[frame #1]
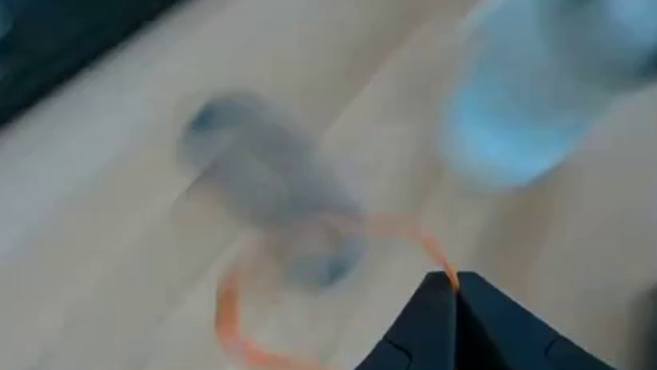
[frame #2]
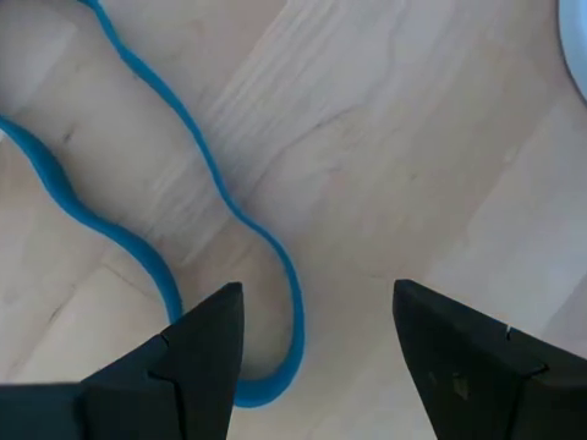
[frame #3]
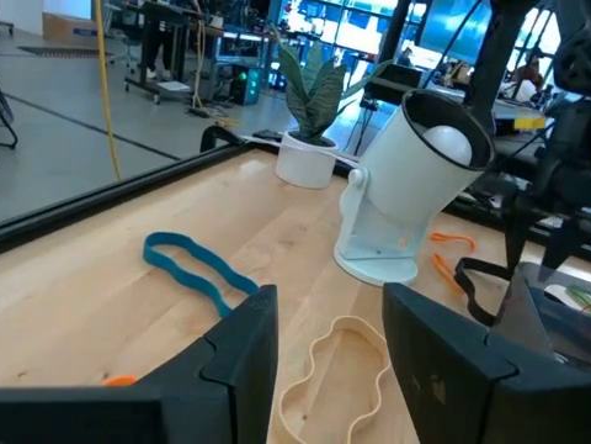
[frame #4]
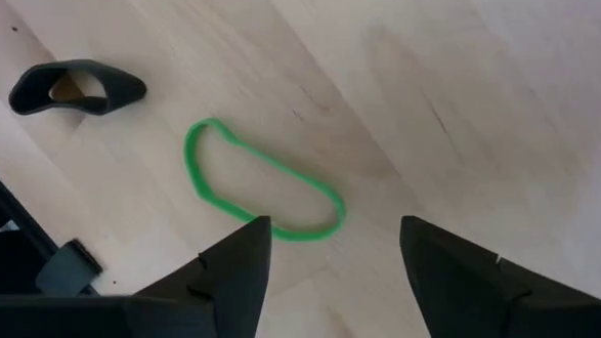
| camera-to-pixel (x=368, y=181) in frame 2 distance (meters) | 0.132 |
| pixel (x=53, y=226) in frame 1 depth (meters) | 0.313 |
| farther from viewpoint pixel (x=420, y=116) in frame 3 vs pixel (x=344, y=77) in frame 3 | pixel (x=344, y=77) in frame 3 |
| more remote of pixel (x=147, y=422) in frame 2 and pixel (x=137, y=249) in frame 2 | pixel (x=137, y=249) in frame 2 |
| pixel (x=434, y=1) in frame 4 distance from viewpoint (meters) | 0.101 |
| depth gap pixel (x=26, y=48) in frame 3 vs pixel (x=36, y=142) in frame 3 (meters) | 2.074 |
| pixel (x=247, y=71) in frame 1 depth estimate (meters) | 0.384 |
